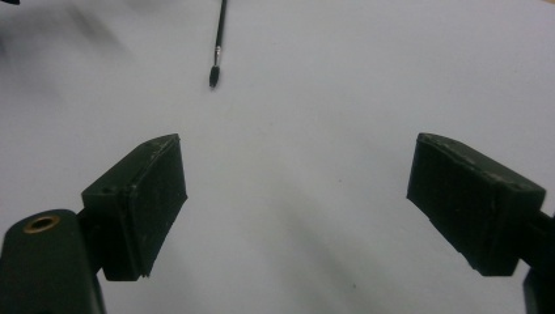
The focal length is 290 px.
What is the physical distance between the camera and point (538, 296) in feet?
0.206

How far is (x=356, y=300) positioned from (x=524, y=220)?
9.3 cm

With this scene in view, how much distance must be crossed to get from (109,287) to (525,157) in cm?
26.3

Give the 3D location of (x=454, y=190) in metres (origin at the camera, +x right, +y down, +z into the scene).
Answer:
(0.051, 0.010, 0.081)

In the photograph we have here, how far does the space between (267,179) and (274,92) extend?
85 mm

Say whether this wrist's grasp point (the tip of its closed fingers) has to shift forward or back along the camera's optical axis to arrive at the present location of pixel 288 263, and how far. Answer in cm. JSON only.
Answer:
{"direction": "forward", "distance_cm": 4.1}

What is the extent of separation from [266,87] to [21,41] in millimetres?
295

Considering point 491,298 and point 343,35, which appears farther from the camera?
point 343,35

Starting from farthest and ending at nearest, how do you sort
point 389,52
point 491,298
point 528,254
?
point 389,52 → point 491,298 → point 528,254

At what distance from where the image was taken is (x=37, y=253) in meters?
0.057

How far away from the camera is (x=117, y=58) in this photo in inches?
11.19

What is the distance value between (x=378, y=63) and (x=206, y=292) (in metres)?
0.223

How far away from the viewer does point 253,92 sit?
0.784 feet

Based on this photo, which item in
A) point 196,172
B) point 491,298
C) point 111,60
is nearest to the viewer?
point 491,298

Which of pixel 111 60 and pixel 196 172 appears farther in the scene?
pixel 111 60

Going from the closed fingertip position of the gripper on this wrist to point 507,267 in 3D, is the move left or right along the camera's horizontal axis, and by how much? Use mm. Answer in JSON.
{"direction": "right", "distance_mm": 51}

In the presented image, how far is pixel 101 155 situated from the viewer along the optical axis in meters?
0.210

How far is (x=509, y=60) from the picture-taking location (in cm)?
23.9

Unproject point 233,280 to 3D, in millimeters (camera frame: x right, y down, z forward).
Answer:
(-23, 66, 151)

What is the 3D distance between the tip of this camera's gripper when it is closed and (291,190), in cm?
7.0

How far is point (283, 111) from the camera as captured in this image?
0.731 ft

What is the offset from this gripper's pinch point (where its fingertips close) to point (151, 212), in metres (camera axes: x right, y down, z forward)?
(-0.043, 0.009, -0.034)

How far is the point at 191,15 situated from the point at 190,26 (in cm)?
2.6

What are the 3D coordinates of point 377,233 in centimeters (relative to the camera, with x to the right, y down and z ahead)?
(5.7, 4.3, 16.0)

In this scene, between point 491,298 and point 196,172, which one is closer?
point 491,298

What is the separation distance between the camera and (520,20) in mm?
270

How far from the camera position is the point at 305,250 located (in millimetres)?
157
